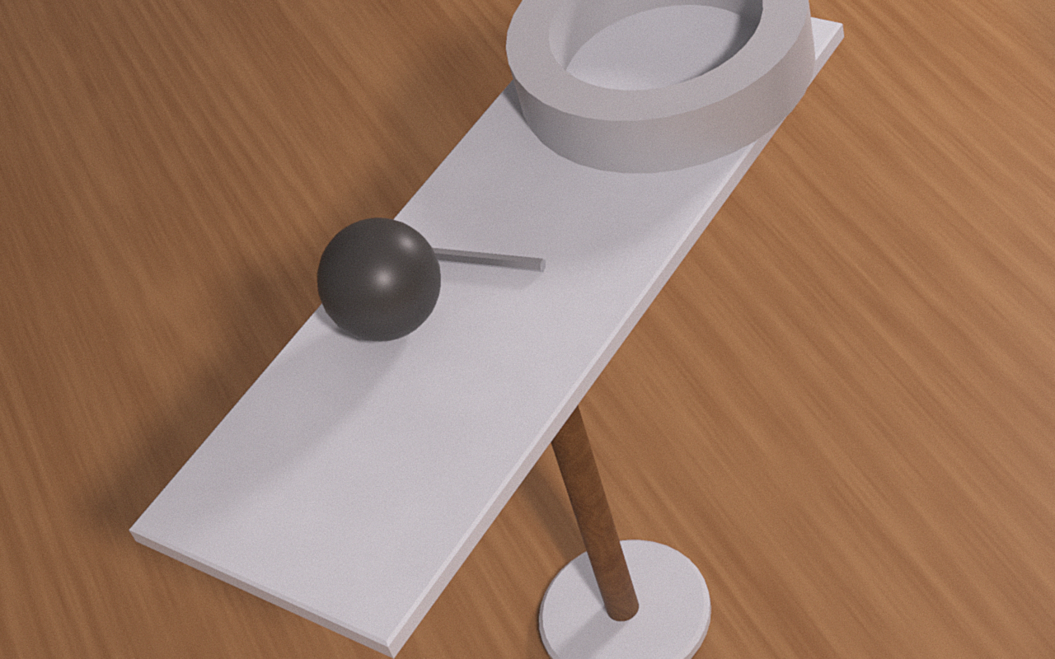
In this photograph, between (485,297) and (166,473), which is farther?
(166,473)

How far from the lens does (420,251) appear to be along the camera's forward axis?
0.59 m

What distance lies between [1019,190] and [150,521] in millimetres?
489

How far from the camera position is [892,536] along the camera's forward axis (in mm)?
772

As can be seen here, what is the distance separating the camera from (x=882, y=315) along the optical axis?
856mm

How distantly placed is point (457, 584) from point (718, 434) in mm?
134

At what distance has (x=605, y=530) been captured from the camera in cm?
72.0

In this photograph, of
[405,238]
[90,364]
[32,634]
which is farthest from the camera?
[90,364]

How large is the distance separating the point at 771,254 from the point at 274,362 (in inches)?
13.94

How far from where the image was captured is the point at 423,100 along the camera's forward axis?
1038 millimetres

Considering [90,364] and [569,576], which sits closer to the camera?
[569,576]

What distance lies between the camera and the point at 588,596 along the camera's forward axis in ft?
2.54

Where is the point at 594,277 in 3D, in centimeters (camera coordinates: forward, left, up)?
(60.5, -2.2, 1.7)

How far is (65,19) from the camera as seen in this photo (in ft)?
3.85

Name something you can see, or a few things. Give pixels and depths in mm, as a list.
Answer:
- ball (378, 279): 577 mm

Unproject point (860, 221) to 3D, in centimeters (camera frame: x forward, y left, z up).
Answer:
(90.0, -16.1, 5.2)

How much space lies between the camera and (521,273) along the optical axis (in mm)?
614

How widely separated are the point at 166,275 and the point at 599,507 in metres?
0.36
